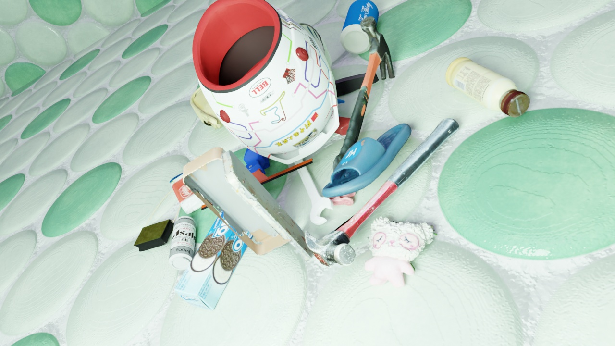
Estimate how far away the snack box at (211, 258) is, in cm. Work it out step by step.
Edges: (229, 228), (188, 302)
Physical size parallel to the image plane ≈ 15.0 cm
Size in pixels = √((229 - 188)² + (302 - 228)²) = 85 px
Focal length ≈ 440 px
Depth = focal length · physical size / size in pixels = 440 · 15.0 / 85 = 77.6 cm
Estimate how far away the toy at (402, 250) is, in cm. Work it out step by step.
Edges: (369, 236), (434, 236)
Physical size parallel to the image plane ≈ 9.0 cm
Size in pixels = 434 - 369 = 65 px
Depth = focal length · physical size / size in pixels = 440 · 9.0 / 65 = 60.9 cm
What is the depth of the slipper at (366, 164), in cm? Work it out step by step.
Edges: (329, 197), (403, 123)
Physical size parallel to the image plane ≈ 17.3 cm
Size in pixels = √((403 - 329)² + (197 - 123)²) = 105 px
Depth = focal length · physical size / size in pixels = 440 · 17.3 / 105 = 72.5 cm
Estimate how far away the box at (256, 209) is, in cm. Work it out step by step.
Edges: (205, 152), (311, 256)
Physical size parallel to the image plane ≈ 22.6 cm
Size in pixels = √((311 - 205)² + (256 - 152)²) = 148 px
Depth = focal length · physical size / size in pixels = 440 · 22.6 / 148 = 67.2 cm
